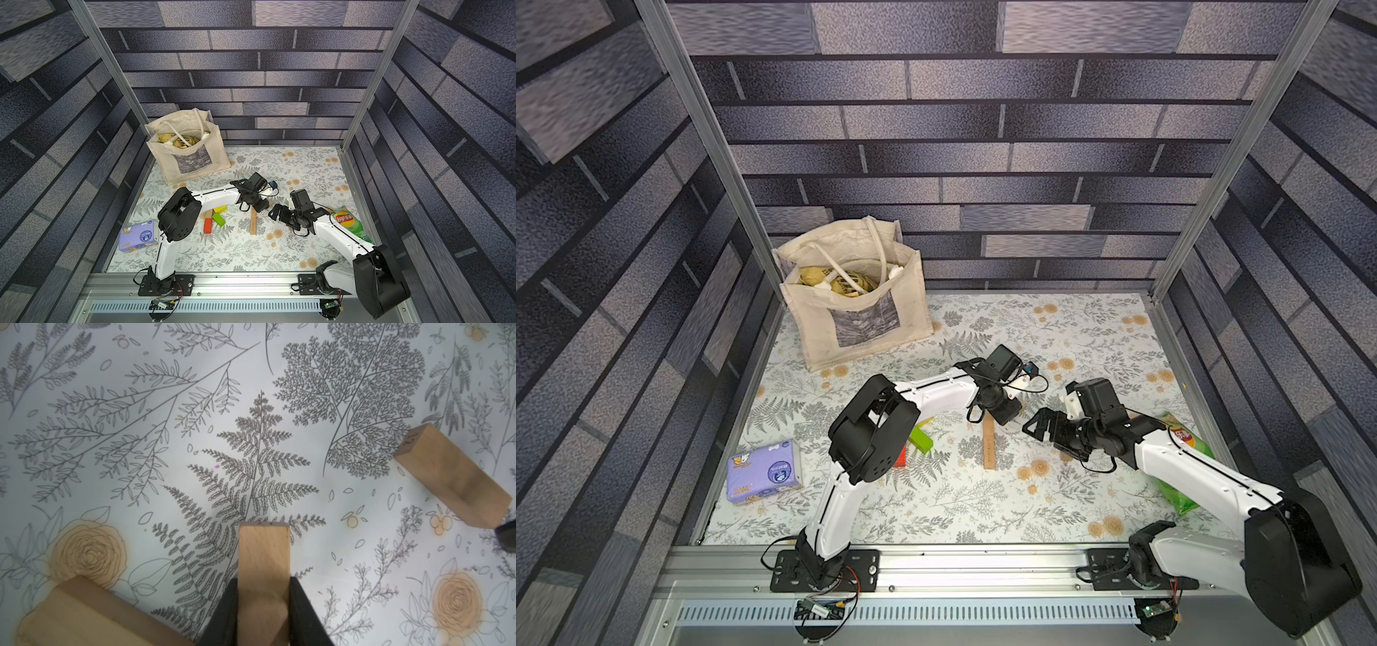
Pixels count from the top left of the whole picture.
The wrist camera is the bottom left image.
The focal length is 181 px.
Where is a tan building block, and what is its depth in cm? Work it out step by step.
Location: (264, 560)
Edge pixels: (238, 583), (289, 584)
Size in the image = sqrt((289 - 238)**2 + (584 - 583)**2) = 51 px
Real size ~ 2.5 cm
Depth = focal length * real size / size in the image = 181 * 2.5 / 51 = 8.9 cm
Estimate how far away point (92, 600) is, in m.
0.091
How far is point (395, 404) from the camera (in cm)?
13.0
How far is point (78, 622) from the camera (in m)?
0.086
